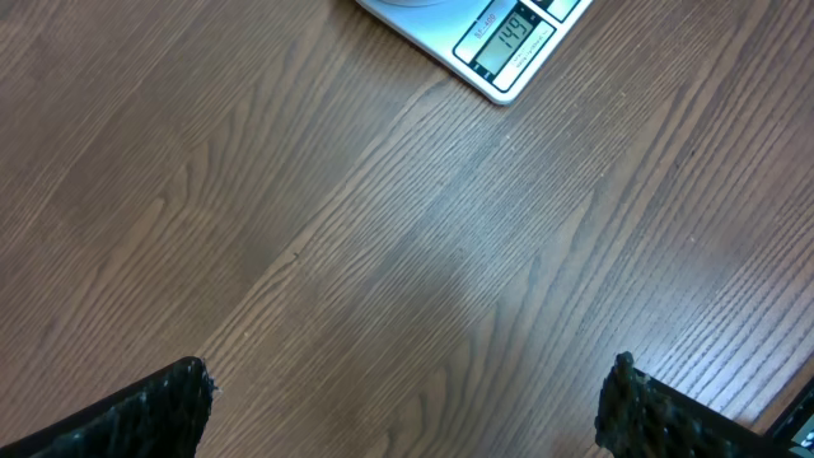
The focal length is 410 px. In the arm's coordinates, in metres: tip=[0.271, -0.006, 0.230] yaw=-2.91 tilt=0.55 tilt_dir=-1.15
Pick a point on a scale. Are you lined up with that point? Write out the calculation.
Scale: pixel (492, 38)
Where the gripper would land: (441, 297)
Offset right in the image ≈ 0.042 m
Offset up in the image ≈ 0.207 m
Image right, in the arm's axes = (cos(yaw), sin(yaw)) = (cos(-2.91), sin(-2.91)) = (-0.973, -0.230)
Image up, in the arm's axes = (-sin(yaw), cos(yaw)) = (0.230, -0.973)
Move = offset right × image right + offset up × image up = 0.042 × (-0.973, -0.230) + 0.207 × (0.230, -0.973) = (0.007, -0.211) m
Target = tip + move = (0.271, -0.006) + (0.007, -0.211) = (0.278, -0.217) m
Length of the move = √(0.007² + (-0.211)²) = 0.211 m
Lined up (within 0.02 m)? 0.211 ≥ 0.02, so no
